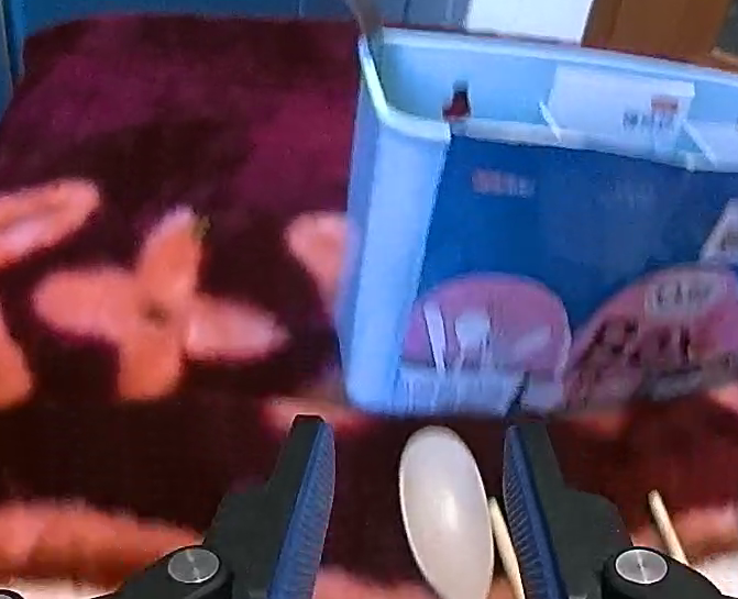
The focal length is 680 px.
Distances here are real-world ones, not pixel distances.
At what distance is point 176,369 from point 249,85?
20.0 centimetres

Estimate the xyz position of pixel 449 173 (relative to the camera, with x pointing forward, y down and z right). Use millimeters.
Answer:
(166, -31, 20)

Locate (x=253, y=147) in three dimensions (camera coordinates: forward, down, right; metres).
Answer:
(0.340, -0.077, -0.060)

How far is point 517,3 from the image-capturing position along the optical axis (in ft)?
4.86

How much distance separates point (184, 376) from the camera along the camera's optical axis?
25.5 cm

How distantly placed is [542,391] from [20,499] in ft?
0.59

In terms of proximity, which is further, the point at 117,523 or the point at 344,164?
the point at 344,164

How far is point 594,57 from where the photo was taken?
0.702 ft

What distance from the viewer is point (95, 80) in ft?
1.21

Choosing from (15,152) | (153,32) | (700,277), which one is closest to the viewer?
(700,277)

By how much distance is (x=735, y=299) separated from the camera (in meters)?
0.21

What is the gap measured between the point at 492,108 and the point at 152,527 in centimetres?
17.6

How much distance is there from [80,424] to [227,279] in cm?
8.9

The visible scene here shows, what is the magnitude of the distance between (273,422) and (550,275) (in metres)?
0.10

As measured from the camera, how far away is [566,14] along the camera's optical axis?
144.2 cm

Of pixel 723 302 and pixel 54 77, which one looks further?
pixel 54 77

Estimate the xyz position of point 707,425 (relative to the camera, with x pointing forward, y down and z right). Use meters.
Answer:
(0.243, 0.052, 0.133)

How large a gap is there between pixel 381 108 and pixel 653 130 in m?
0.12

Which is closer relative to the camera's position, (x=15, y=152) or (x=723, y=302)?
(x=723, y=302)

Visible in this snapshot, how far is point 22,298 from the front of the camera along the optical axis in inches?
10.01

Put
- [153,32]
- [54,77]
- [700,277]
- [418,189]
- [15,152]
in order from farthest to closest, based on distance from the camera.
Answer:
[153,32], [54,77], [15,152], [700,277], [418,189]

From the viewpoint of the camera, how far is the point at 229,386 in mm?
254

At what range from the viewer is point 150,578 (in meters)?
0.08
